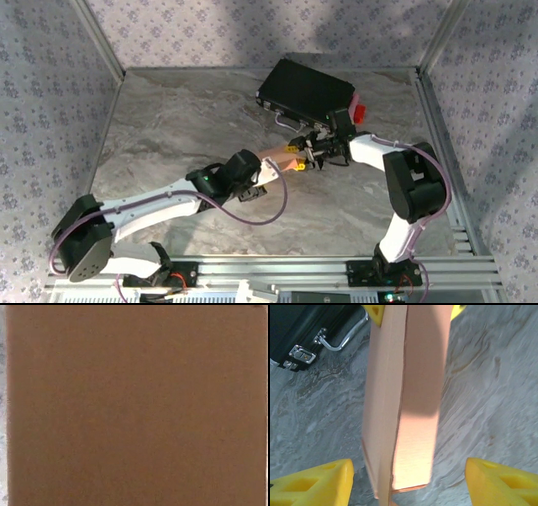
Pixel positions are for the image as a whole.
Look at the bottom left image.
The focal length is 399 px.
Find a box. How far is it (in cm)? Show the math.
Location: (138, 485)
Edge pixels: (8, 481), (265, 481)
Span in pixels = 265 - 8 = 257 px
Actual span ≈ 4.2 cm
Depth = focal length · actual span / span in pixels = 399 · 4.2 / 257 = 6.5 cm
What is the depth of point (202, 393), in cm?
6.4
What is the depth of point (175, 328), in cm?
6.3
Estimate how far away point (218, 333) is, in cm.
6.3
